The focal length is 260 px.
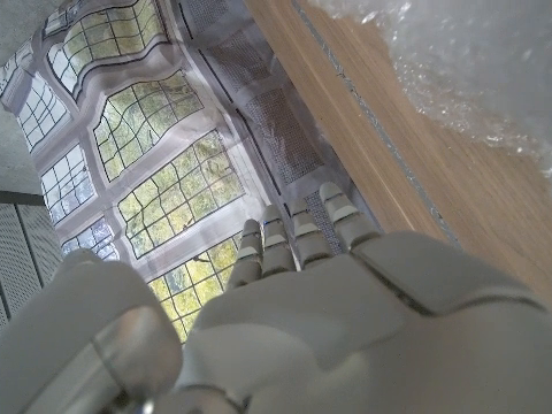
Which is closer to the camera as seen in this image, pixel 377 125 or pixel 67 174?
pixel 377 125

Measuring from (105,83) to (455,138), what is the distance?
74.5cm

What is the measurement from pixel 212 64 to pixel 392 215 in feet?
1.718

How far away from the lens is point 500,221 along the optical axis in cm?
23.7

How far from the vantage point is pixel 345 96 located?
389 millimetres

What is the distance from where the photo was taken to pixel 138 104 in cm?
59.8

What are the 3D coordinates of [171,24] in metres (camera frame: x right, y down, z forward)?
(-0.290, -0.463, 0.680)

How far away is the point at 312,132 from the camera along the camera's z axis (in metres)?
0.607

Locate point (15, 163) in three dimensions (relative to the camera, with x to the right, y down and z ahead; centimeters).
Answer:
(-135.9, -21.0, 113.8)

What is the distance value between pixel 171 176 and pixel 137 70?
30.0 centimetres

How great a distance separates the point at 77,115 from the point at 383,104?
80.6 centimetres

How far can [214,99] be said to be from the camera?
61.2 cm

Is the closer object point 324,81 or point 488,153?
point 488,153

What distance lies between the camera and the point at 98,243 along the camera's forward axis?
26.23 inches

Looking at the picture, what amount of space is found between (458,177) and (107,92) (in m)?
0.737

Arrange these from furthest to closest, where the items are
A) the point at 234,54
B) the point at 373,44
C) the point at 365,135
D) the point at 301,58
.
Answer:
the point at 234,54 → the point at 301,58 → the point at 365,135 → the point at 373,44

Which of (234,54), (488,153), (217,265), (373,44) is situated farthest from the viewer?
(234,54)

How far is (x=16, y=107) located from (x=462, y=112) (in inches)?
47.94

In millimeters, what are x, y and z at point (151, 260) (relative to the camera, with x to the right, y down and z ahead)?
(-321, 126, 609)

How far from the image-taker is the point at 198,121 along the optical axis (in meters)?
0.586

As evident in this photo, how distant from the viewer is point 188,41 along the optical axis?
0.675m

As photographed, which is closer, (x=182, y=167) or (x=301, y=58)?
(x=301, y=58)

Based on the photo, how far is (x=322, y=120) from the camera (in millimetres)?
559
